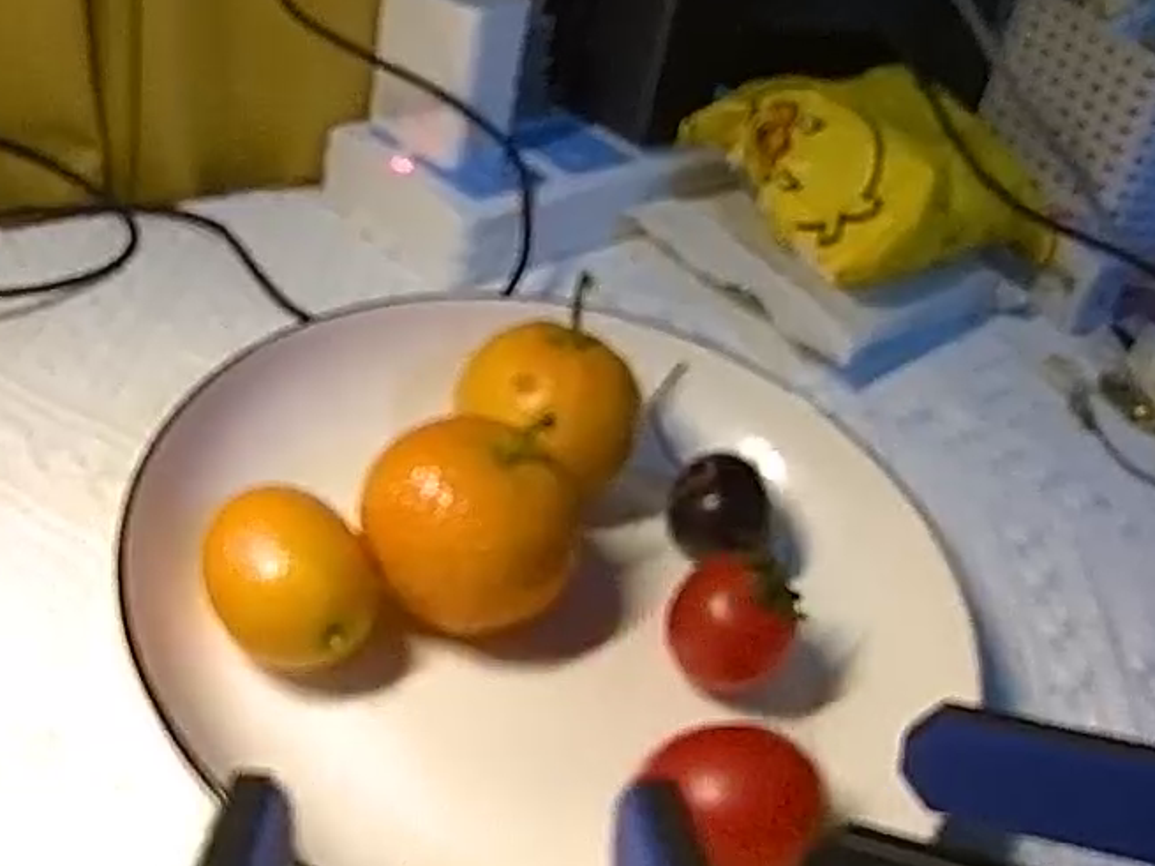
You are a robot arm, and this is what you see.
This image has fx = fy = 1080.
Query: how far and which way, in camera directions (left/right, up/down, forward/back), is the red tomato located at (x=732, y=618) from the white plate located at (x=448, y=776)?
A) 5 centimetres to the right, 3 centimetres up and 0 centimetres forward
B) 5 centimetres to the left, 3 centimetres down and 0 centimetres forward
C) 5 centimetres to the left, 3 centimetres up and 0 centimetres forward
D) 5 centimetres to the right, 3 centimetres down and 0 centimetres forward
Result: A
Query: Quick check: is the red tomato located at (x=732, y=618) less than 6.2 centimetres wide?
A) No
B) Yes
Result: B
